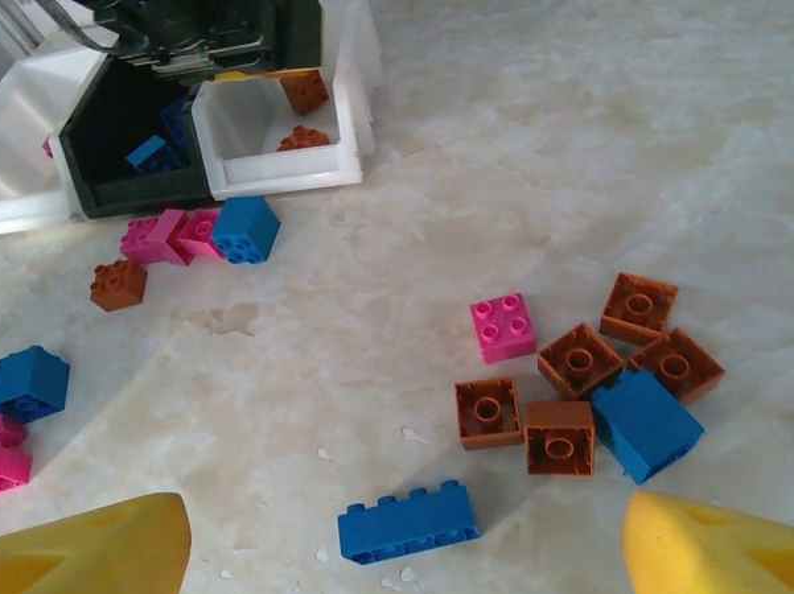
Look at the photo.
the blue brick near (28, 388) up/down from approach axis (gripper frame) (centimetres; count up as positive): -11.6
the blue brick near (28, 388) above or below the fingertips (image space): above
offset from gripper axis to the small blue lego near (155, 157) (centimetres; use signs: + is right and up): (-20.3, 1.0)
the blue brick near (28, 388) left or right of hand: left
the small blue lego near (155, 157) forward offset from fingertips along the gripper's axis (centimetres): 37.4
